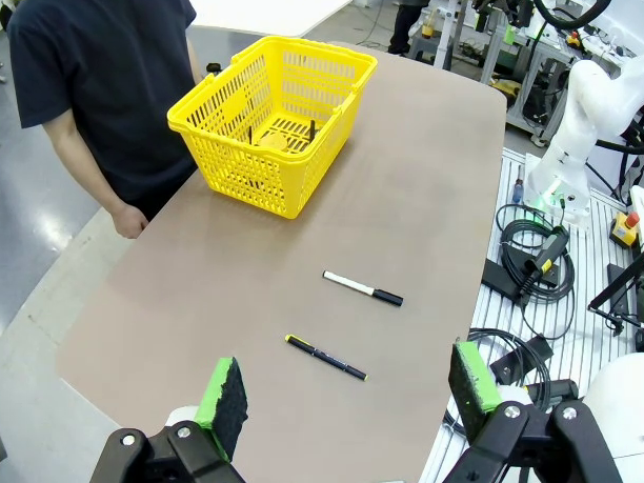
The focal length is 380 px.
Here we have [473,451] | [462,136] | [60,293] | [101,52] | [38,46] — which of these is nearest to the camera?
[473,451]

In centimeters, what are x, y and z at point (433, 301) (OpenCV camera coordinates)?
(18.3, 9.9, 60.7)

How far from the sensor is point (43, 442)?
1114 mm

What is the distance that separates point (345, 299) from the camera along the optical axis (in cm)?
60.2

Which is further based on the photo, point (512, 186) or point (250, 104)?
point (512, 186)

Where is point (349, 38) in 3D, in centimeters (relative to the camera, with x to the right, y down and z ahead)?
(25.2, -182.5, 308.9)

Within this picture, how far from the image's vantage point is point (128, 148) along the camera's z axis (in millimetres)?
725

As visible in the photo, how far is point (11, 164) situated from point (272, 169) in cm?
268.3

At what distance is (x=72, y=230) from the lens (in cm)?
175.3

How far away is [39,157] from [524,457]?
294.1 cm

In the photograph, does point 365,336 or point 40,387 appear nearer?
point 365,336

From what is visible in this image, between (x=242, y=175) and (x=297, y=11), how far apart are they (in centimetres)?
107.9

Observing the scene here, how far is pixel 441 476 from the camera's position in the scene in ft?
1.83

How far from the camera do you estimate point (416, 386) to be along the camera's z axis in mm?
523

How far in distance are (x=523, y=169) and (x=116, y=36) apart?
1.10m

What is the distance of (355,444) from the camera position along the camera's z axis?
471mm

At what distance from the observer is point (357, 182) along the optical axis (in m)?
0.75

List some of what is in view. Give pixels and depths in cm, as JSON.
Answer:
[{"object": "basket", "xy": [225, 105], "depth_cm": 68.3}]
